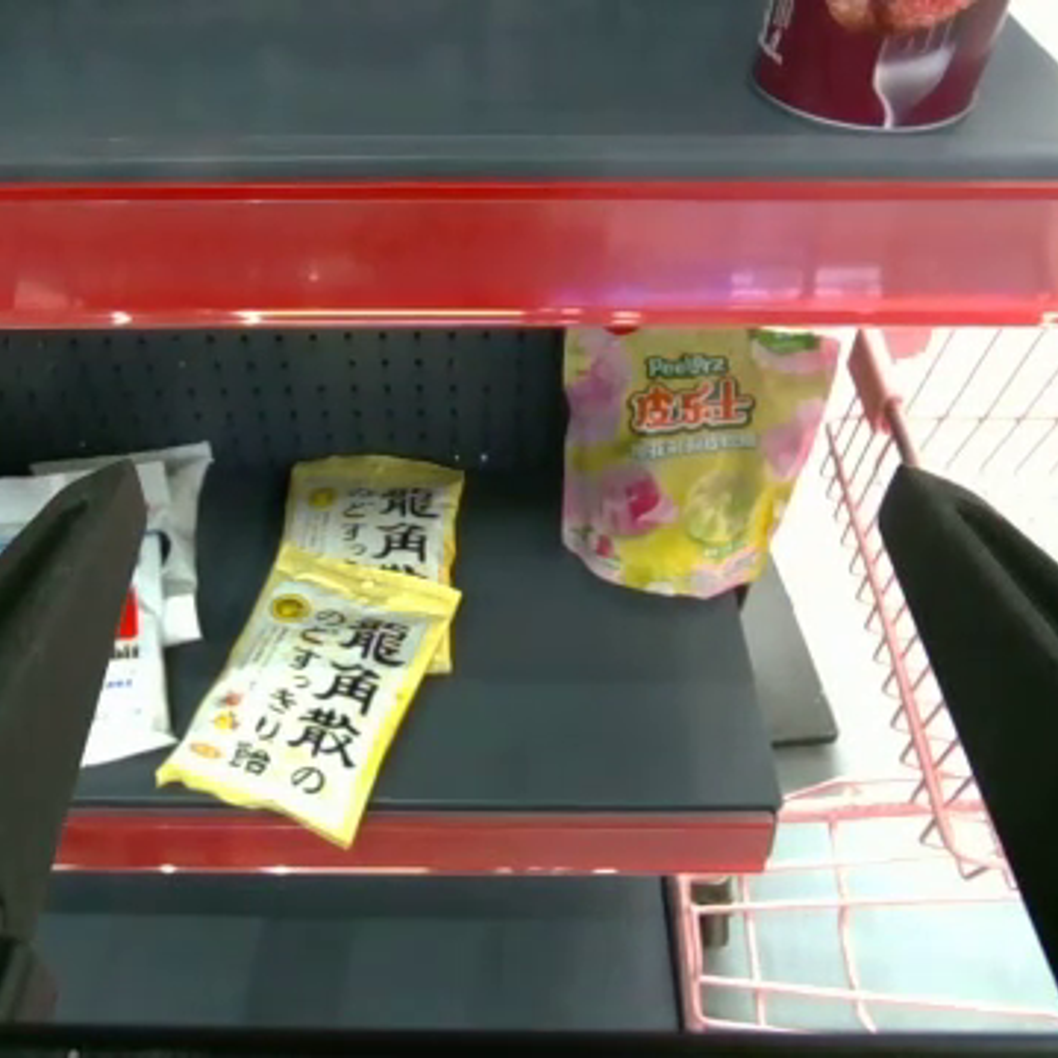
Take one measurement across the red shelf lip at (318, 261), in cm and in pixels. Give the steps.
Physical size ~ 3.9 cm
Edge pixels: (318, 182), (319, 323)
Apparent size = sqrt((319 - 318)**2 + (323 - 182)**2) = 141 px
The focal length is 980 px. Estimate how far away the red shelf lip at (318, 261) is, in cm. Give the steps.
Depth = focal length * physical size / apparent size = 980 * 3.9 / 141 = 27.1 cm
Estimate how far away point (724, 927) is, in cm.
97.5
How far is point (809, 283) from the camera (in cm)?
28.5
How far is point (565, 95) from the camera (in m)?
0.297
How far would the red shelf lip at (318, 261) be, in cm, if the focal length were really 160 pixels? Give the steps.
Depth = focal length * physical size / apparent size = 160 * 3.9 / 141 = 4.4 cm
